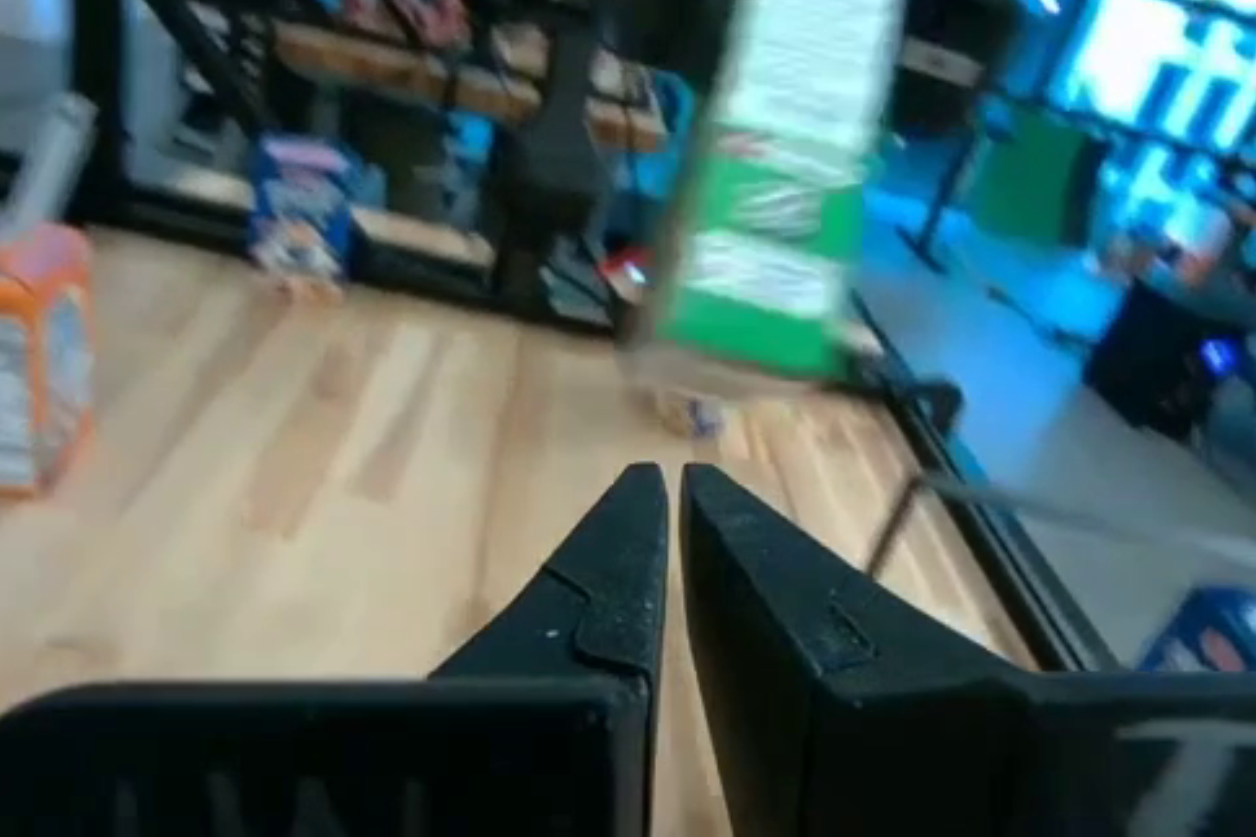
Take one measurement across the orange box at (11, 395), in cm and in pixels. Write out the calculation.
Actual span ≈ 13.0 cm
Opposite edges: (6, 230), (14, 494)
Span in pixels = sqrt((14 - 6)^2 + (494 - 230)^2) = 264 px
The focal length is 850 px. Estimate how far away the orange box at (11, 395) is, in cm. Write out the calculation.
Distance from the camera = focal length * actual span / span in pixels = 850 * 13.0 / 264 = 41.9 cm
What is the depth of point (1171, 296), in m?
3.529
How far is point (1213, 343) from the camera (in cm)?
331.3
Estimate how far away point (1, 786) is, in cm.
3.6
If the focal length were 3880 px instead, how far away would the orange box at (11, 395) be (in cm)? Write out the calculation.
Distance from the camera = focal length * actual span / span in pixels = 3880 * 13.0 / 264 = 191.1 cm
